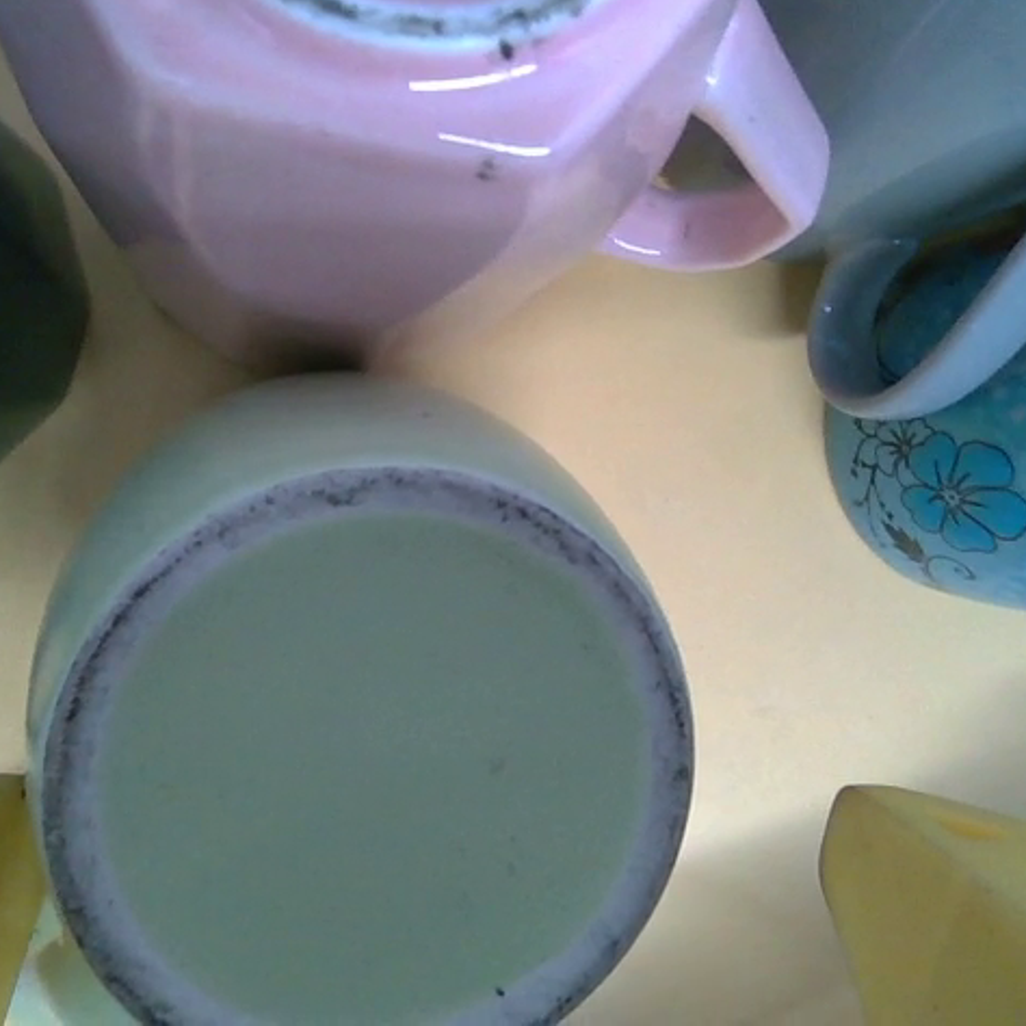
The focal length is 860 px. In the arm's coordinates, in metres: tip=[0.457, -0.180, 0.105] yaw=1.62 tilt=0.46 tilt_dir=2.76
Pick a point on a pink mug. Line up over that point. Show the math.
Pink mug: pixel (336, 172)
Spot straight below the gripper: (436, 824)
Error right in the image ≈ -0.013 m
Error up in the image ≈ 0.062 m
Image right, in the arm's axes = (cos(yaw), sin(yaw)) = (cos(1.62), sin(1.62)) = (-0.049, 0.999)
Image up, in the arm's axes = (-sin(yaw), cos(yaw)) = (-0.999, -0.049)
Move = error right × image right + error up × image up = -0.013 × (-0.049, 0.999) + 0.062 × (-0.999, -0.049) = (-0.061, -0.016) m
New position = tip + move = (0.457, -0.180) + (-0.061, -0.016) = (0.396, -0.196) m
Distance to move = √((-0.061)² + (-0.016)²) = 0.063 m
Lined up before the move (within 0.02 m)? 0.063 ≥ 0.02, so no
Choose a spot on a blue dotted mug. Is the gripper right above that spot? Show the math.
Blue dotted mug: pixel (998, 496)
Spot straight below the gripper: (436, 824)
Error right in the image ≈ 0.111 m
Error up in the image ≈ 0.035 m
Image right, in the arm's axes = (cos(yaw), sin(yaw)) = (cos(1.62), sin(1.62)) = (-0.049, 0.999)
Image up, in the arm's axes = (-sin(yaw), cos(yaw)) = (-0.999, -0.049)
Move = error right × image right + error up × image up = 0.111 × (-0.049, 0.999) + 0.035 × (-0.999, -0.049) = (-0.040, 0.109) m
New position = tip + move = (0.457, -0.180) + (-0.040, 0.109) = (0.417, -0.071) m
Distance to move = √((-0.040)² + 0.109²) = 0.116 m
Lined up (within 0.02 m)? 0.116 ≥ 0.02, so no
